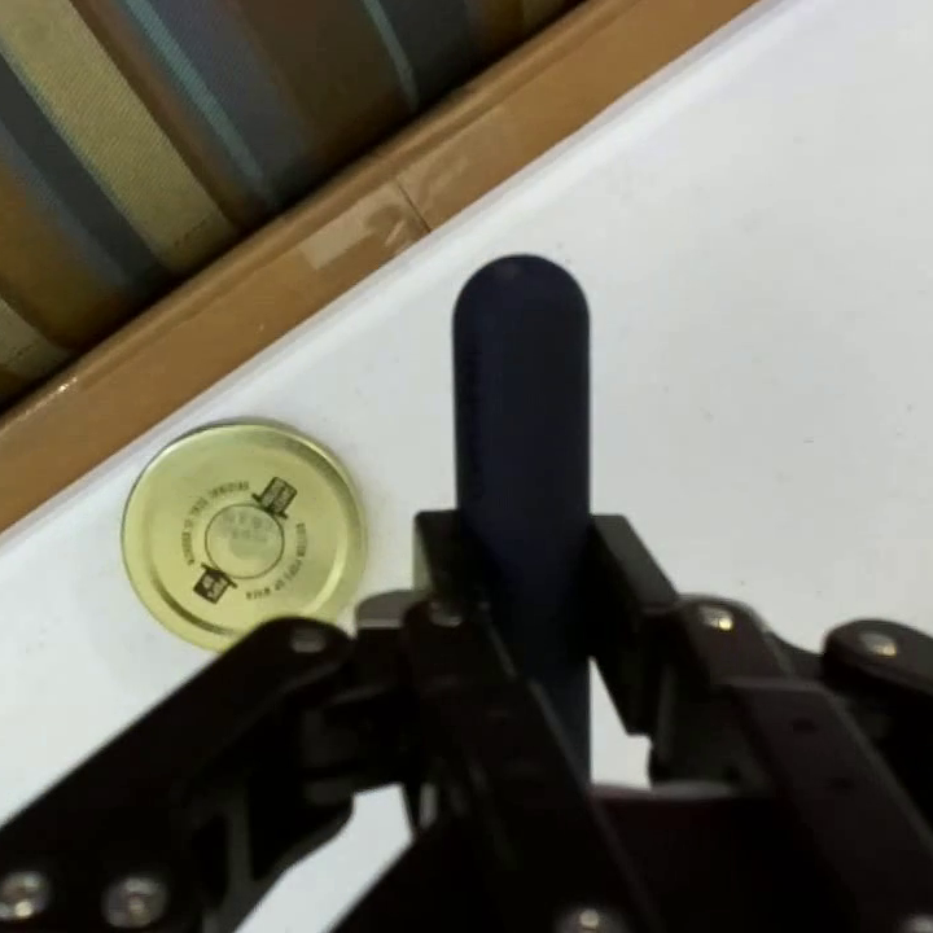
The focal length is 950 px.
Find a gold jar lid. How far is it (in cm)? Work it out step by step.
Pixel: (245, 513)
Edge pixels: (124, 561), (358, 501)
Size in the image = √((358 - 124)² + (561 - 501)²) = 242 px
True size ≈ 6.6 cm
Depth = focal length × true size / size in the image = 950 × 6.6 / 242 = 25.9 cm
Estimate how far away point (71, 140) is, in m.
0.292
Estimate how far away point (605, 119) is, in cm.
26.0
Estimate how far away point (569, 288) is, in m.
0.166
